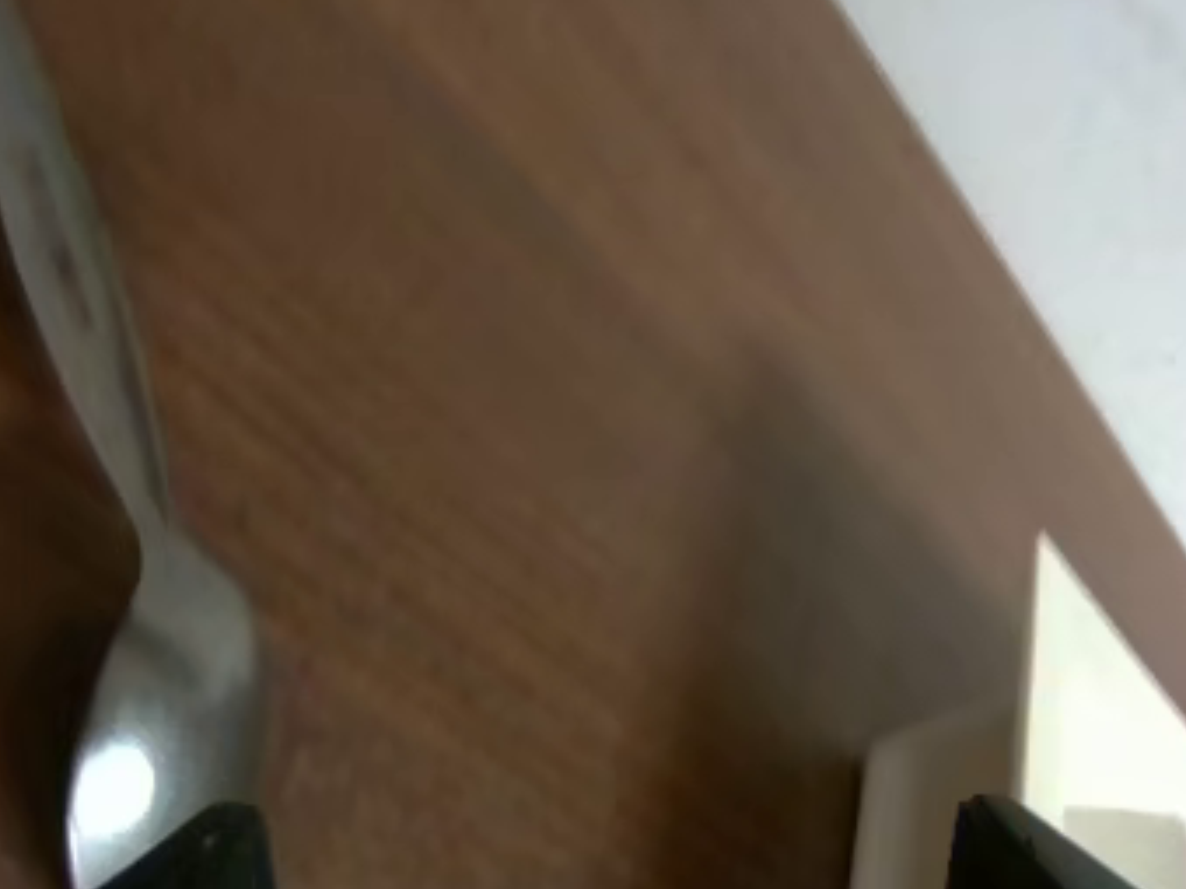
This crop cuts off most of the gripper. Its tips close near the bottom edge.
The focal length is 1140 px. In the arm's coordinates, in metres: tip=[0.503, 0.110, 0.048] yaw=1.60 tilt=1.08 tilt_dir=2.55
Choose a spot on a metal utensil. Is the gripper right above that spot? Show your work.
Metal utensil: at (176, 715)
Spot straight below the gripper: (230, 857)
Offset right in the image ≈ -0.012 m
Offset up in the image ≈ 0.015 m
Image right, in the arm's axes = (cos(yaw), sin(yaw)) = (cos(1.60), sin(1.60)) = (-0.029, 1.000)
Image up, in the arm's axes = (-sin(yaw), cos(yaw)) = (-1.000, -0.029)
Move = offset right · image right + offset up · image up = -0.012 · (-0.029, 1.000) + 0.015 · (-1.000, -0.029) = (-0.015, -0.012) m
New position = tip + move = (0.503, 0.110) + (-0.015, -0.012) = (0.488, 0.098) m
Distance to move = √((-0.015)² + (-0.012)²) = 0.019 m
Lined up (within 0.02 m)? 0.019 < 0.02, so yes
